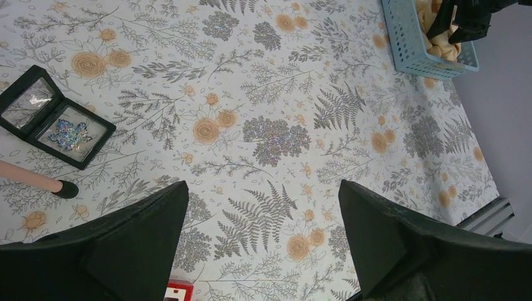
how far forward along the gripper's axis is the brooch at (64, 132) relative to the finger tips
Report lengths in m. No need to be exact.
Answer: 0.15m
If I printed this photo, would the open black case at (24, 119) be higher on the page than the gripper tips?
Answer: Yes
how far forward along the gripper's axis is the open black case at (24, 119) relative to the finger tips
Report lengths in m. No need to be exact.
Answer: 0.16m
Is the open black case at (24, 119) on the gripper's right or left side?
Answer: Left
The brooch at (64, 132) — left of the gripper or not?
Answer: Yes
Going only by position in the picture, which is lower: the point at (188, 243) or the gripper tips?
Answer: The point at (188, 243)
